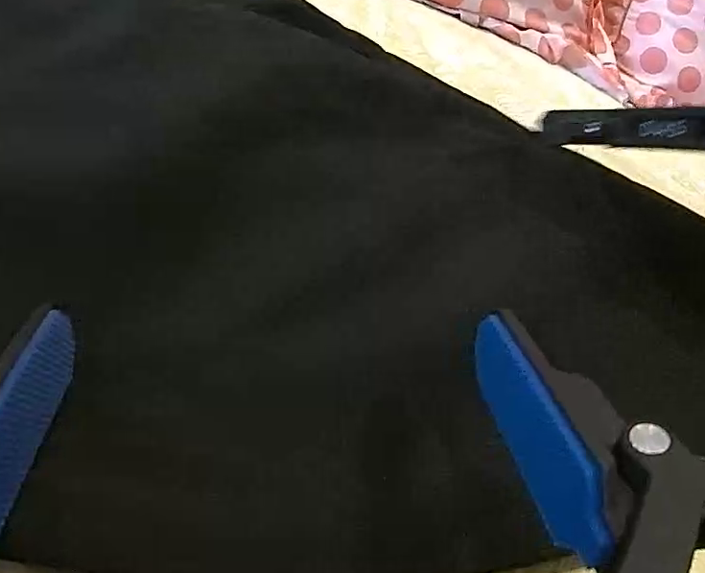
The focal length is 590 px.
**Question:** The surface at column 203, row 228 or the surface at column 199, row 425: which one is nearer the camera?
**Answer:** The surface at column 199, row 425

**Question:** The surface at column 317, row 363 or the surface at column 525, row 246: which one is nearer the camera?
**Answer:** The surface at column 317, row 363

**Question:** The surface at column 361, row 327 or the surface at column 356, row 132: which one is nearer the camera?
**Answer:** The surface at column 361, row 327

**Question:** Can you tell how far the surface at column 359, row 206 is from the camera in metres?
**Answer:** Approx. 0.18 metres

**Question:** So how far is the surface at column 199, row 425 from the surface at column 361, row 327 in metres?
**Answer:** Approx. 0.05 metres

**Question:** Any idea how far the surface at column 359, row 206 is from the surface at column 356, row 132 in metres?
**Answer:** Approx. 0.04 metres

